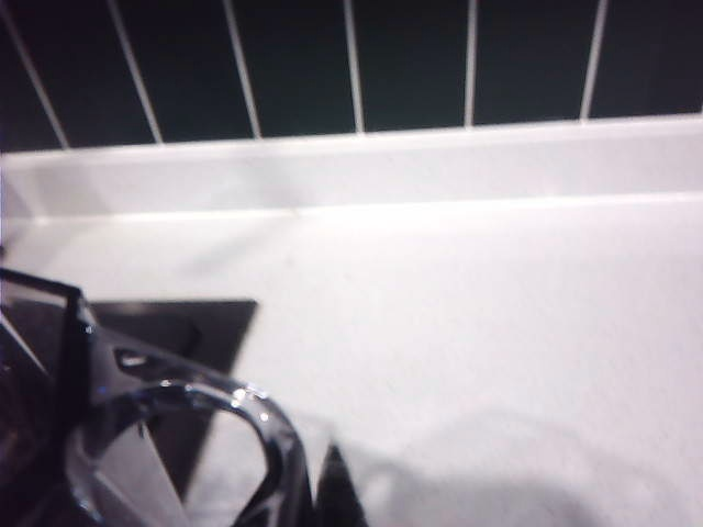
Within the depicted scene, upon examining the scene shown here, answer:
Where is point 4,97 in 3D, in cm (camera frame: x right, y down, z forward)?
(-26.3, -12.3, 37.2)

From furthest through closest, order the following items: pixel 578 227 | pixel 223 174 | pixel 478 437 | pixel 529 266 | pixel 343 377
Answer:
1. pixel 223 174
2. pixel 578 227
3. pixel 529 266
4. pixel 343 377
5. pixel 478 437

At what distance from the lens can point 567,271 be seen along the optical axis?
306 mm

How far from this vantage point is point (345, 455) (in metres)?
0.219

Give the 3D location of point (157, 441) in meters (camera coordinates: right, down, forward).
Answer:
(-0.090, 0.081, 0.226)

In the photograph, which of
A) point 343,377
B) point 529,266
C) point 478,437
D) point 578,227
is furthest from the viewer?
point 578,227

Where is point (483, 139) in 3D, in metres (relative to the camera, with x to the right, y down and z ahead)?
(0.088, -0.085, 0.348)

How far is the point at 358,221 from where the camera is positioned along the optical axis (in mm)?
377

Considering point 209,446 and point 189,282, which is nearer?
point 209,446

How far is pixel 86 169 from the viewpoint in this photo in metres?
0.387

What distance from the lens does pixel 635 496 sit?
0.192 metres

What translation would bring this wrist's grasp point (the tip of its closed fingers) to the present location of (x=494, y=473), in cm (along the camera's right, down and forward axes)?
(6.5, 5.0, 11.0)

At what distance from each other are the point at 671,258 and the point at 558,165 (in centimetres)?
9.5

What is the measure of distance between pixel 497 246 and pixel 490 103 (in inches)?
3.88

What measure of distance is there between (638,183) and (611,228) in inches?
1.82

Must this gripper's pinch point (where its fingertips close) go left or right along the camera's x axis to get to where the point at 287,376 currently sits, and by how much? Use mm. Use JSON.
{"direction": "left", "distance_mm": 28}

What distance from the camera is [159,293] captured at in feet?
1.068

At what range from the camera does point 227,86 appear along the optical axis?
35.3cm

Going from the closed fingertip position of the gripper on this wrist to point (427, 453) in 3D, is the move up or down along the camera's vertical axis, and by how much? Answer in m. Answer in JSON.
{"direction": "down", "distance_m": 0.045}

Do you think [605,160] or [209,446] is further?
[605,160]

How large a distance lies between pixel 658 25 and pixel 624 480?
0.874ft

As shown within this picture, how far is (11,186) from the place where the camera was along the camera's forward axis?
0.402 metres

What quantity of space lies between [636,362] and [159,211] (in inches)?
13.69

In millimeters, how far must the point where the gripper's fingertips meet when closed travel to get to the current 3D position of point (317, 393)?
155

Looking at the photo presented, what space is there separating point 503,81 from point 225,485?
0.290m

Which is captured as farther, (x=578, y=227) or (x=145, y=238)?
(x=145, y=238)

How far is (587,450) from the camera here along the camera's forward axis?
0.210 metres
